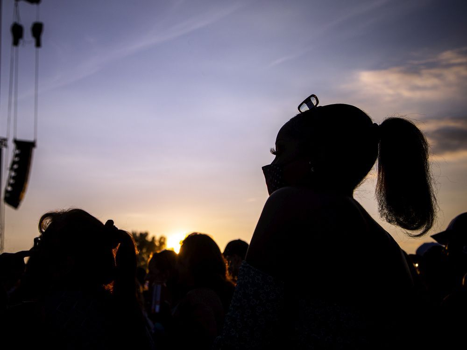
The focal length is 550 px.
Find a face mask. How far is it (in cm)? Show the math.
Pixel: (273, 177)
Edge pixels: (272, 164), (275, 190)
Size in pixels = √((275 - 272)² + (190 - 164)²) = 26 px
Actual size ≈ 5.2 cm
Distance from the camera = focal length × actual size / size in pixels = 550 × 5.2 / 26 = 110.0 cm
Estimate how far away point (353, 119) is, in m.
1.121
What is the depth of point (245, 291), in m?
0.931
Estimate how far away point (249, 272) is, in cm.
94.0
